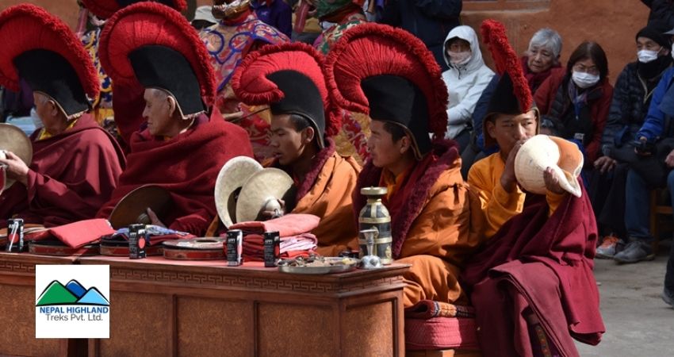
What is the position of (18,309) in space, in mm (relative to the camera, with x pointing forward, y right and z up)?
(12680, -1504, -620)

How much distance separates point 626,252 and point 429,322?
22.5ft

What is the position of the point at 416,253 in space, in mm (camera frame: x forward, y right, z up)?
(11805, 350, -330)

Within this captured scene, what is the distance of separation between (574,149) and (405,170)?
1096mm

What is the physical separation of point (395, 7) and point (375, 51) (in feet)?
27.7

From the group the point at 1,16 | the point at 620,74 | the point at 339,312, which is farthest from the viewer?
the point at 620,74

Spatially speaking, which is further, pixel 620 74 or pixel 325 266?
pixel 620 74

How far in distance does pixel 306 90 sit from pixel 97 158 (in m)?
2.15

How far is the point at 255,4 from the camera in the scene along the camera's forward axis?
67.2 feet

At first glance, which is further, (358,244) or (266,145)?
(266,145)

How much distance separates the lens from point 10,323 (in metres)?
12.7

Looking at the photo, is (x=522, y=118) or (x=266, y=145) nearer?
(x=522, y=118)

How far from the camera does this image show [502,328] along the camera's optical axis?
36.9 ft

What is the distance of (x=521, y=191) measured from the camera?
40.0 feet

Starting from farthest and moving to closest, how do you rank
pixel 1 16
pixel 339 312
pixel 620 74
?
pixel 620 74, pixel 1 16, pixel 339 312

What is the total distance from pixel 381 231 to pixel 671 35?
7542mm

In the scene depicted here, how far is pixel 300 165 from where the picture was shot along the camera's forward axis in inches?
530

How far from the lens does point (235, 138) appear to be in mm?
14203

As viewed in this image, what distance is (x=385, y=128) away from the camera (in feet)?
40.0

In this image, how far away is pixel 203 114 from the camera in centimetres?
1437

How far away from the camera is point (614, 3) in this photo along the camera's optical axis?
2012 centimetres

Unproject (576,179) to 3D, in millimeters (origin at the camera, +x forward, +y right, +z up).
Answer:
(11367, 1012, -5)

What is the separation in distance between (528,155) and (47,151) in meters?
4.41
